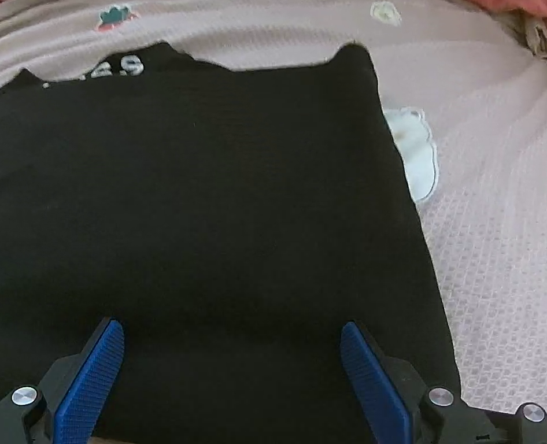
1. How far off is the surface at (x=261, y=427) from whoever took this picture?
Around 3.9in.
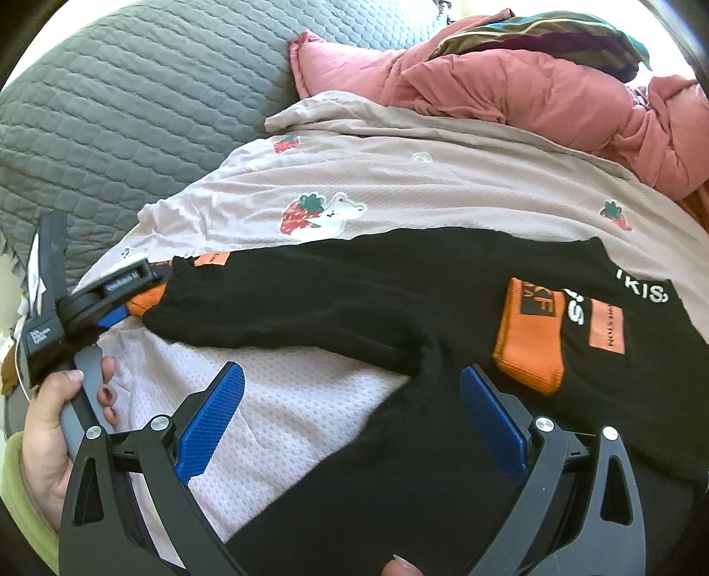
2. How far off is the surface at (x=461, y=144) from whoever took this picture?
Around 15.2in.
